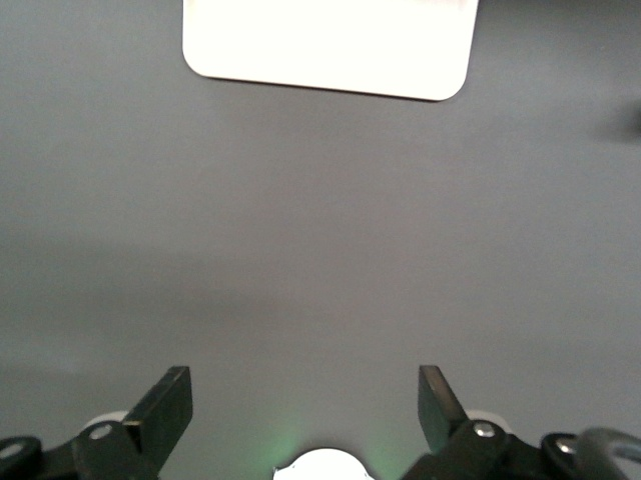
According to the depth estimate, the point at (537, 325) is 597 millimeters from the camera.
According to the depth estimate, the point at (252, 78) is 513 millimeters from the camera.
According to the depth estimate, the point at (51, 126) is 526 millimeters from the camera.
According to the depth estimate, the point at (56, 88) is 515 millimeters from the camera.
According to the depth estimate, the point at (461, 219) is 558 millimeters from the camera.
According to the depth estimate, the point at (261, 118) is 526 millimeters from the camera.
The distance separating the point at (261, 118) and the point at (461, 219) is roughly 316 millimeters.
